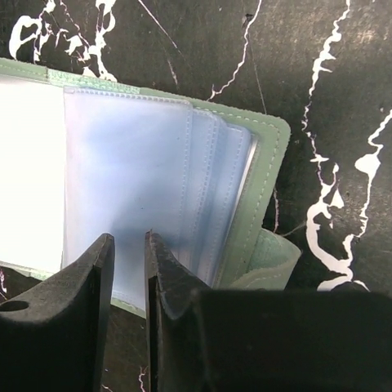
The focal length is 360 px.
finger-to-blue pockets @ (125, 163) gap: 3.3 centimeters
